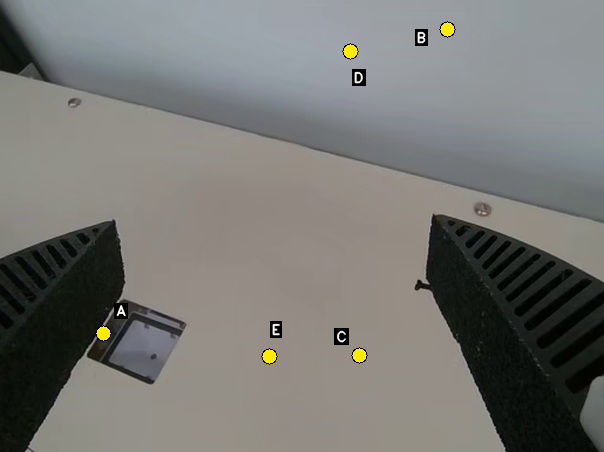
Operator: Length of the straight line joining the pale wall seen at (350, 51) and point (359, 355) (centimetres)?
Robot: They're about 25.3 centimeters apart.
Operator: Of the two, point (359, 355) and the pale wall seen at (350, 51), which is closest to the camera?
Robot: That would be point (359, 355).
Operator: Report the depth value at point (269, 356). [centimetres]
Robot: Its depth is about 33.7 centimeters.
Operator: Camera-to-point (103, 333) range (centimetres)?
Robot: 35.9 centimeters or so.
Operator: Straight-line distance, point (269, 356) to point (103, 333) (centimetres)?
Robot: roughly 13.4 centimeters
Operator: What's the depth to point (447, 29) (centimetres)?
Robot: It's roughly 35.0 centimeters from the lens.
